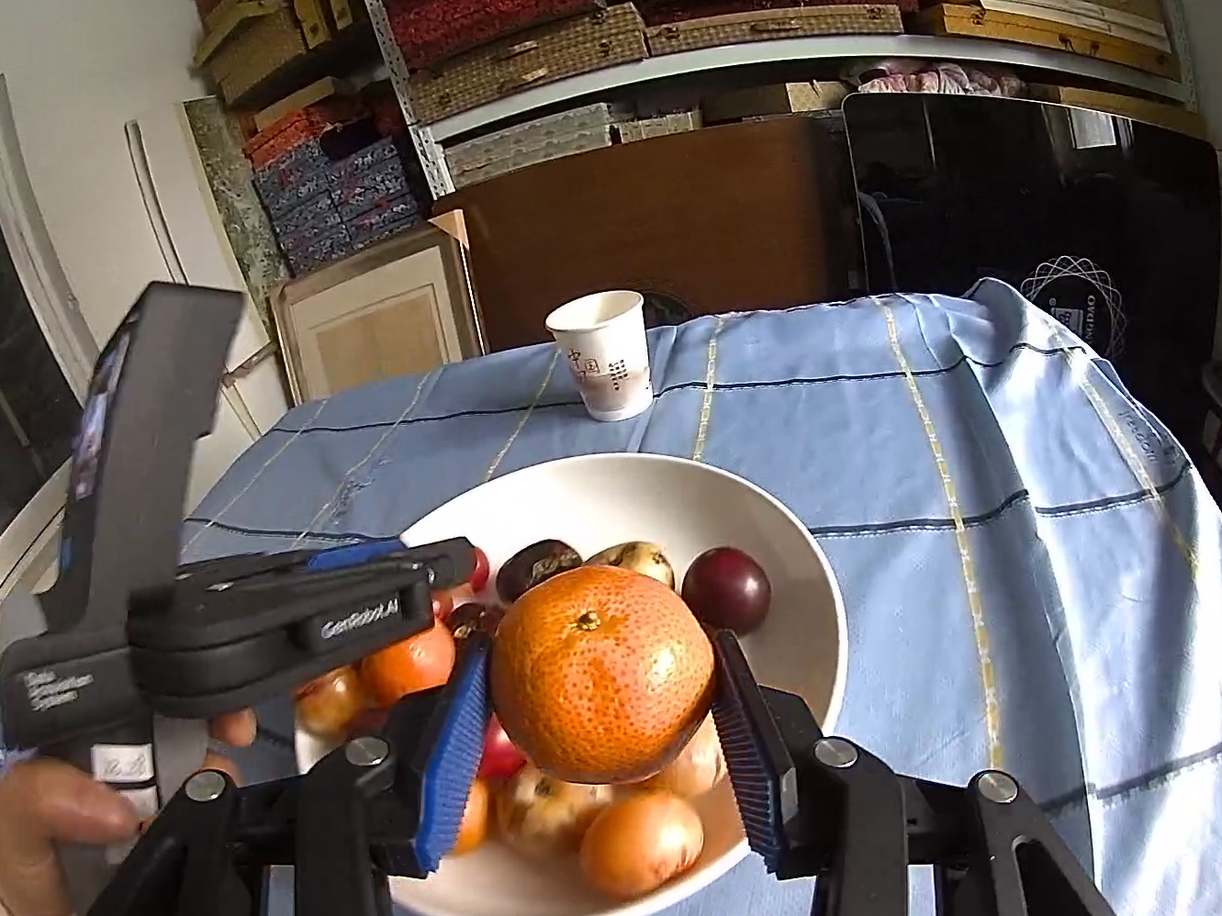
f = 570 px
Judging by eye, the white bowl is 24 centimetres from the camera.
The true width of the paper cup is 6 centimetres.
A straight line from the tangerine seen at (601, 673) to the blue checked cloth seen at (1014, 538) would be 25 centimetres long.
